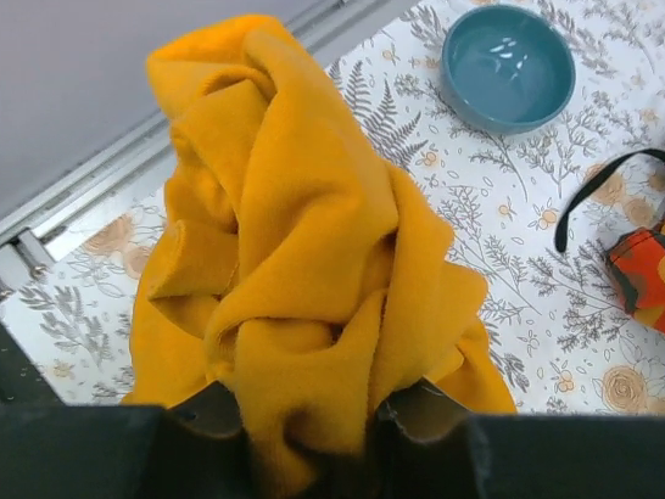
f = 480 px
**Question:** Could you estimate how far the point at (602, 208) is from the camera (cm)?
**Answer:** It's roughly 42.3 centimetres from the lens.

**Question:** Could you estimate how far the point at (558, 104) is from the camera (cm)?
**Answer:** It's roughly 40.2 centimetres from the lens.

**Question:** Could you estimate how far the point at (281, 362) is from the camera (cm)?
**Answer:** It's roughly 8.3 centimetres from the lens.

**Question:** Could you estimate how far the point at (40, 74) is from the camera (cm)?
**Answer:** It's roughly 32.8 centimetres from the lens.

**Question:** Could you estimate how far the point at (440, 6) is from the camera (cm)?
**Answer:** It's roughly 46.0 centimetres from the lens.

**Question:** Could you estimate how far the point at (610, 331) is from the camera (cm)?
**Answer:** It's roughly 39.4 centimetres from the lens.

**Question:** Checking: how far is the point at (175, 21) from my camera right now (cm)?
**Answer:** Its depth is about 37.7 centimetres.

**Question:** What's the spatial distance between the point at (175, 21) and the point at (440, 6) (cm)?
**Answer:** About 24.6 centimetres.

